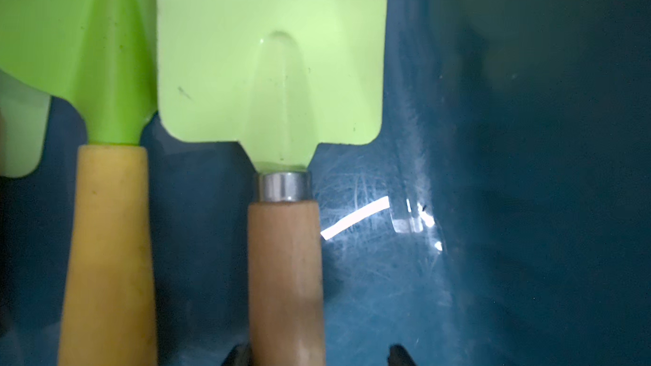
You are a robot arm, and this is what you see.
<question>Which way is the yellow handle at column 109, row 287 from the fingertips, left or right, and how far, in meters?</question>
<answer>0.057 m to the left to line up with the yellow handle at column 109, row 287.</answer>
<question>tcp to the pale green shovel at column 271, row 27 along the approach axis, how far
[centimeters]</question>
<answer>That'd be 3.7 cm.</answer>
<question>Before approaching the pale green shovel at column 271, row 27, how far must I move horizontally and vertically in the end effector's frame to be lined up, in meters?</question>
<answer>Aligning the claw with the pale green shovel at column 271, row 27 in the tool frame takes 0.016 m to the left and 0.078 m up.</answer>
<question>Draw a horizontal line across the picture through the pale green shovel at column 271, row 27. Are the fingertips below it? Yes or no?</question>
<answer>Yes.</answer>
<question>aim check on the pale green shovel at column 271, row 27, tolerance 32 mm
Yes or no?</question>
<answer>No.</answer>
